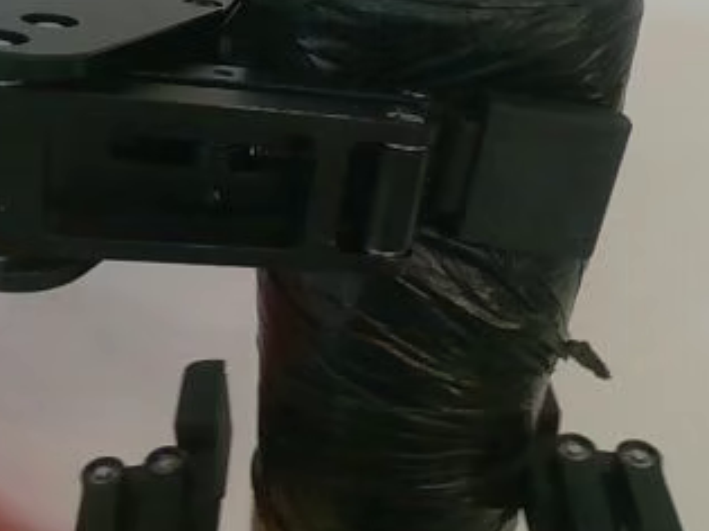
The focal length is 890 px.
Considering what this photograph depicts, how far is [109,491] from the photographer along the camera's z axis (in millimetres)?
143

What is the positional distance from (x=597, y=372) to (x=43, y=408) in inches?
8.65

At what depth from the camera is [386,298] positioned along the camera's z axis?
12.0 cm

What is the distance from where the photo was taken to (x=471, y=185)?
0.364 feet

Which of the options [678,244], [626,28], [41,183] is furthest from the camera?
[678,244]

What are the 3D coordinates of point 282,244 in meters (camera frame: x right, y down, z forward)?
(-0.009, -0.003, 0.104)

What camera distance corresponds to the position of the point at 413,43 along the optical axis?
0.105 metres

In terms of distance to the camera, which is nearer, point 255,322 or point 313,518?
point 313,518

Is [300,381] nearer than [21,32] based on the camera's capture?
No

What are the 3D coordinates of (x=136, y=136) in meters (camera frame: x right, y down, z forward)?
(-0.023, -0.014, 0.093)

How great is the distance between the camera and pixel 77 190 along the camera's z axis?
0.308ft

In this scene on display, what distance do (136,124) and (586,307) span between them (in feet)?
0.672

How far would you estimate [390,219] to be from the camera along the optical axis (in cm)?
10.3

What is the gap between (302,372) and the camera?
13.3cm

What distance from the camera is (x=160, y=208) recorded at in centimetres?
9.8

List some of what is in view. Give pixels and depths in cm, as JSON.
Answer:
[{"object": "garbage bag", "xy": [440, 309], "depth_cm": 12.0}]

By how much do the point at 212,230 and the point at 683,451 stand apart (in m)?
0.221

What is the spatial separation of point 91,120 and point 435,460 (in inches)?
2.91
